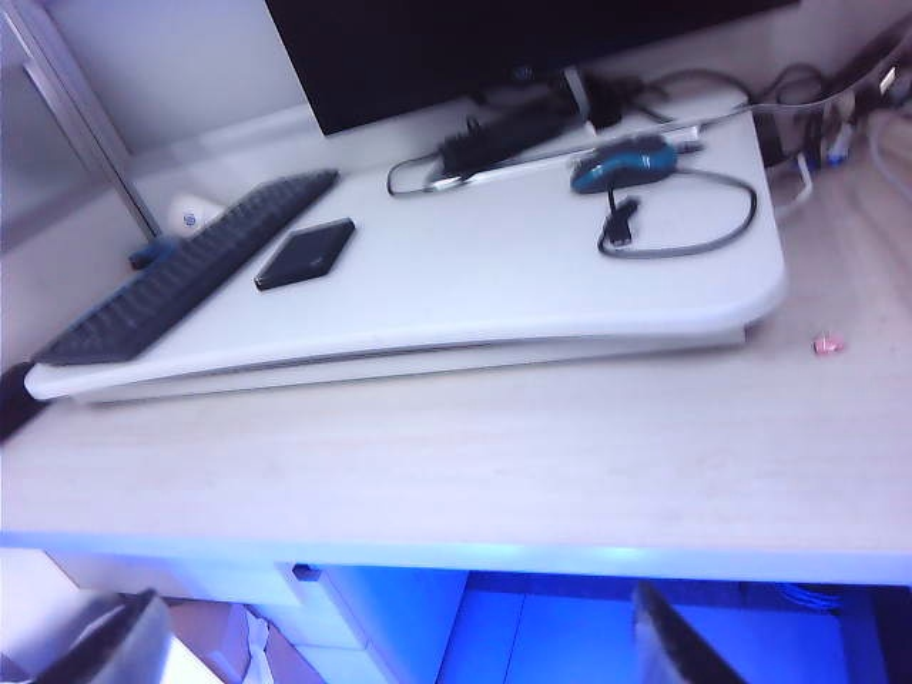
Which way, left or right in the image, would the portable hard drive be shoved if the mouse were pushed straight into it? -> Left.
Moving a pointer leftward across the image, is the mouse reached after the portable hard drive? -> No.
